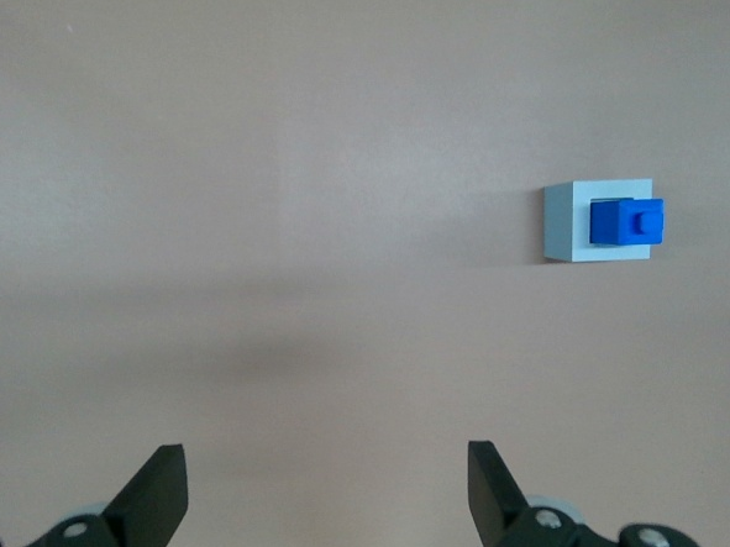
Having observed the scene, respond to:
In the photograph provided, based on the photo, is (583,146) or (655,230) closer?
(655,230)

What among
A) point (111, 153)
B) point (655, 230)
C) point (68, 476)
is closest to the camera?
point (655, 230)

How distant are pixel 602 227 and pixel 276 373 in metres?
0.429

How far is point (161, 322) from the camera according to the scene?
61.2 cm

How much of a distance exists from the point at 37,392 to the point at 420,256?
53.2 centimetres

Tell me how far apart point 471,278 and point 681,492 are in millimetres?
428

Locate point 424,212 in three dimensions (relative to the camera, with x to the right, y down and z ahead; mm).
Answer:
(75, -77, 609)

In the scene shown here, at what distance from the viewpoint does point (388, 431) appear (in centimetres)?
63.6

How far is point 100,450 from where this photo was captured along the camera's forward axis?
625 millimetres

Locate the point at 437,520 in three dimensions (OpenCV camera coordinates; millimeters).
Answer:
(100, 341, 651)

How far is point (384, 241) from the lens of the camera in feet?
2.005

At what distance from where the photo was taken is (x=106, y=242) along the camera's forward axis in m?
0.599

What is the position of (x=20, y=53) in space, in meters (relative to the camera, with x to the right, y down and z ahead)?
(-0.421, -0.269, 0.574)

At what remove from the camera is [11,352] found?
609 millimetres

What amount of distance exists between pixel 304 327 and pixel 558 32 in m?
0.492

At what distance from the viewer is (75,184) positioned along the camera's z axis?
591 millimetres

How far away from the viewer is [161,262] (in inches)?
23.79

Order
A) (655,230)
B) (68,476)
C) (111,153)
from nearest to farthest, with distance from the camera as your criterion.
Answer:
(655,230) < (111,153) < (68,476)

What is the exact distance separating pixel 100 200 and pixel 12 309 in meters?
0.183

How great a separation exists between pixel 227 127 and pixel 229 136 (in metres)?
0.011

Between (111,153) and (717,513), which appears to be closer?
(111,153)

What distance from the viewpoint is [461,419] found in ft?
2.092
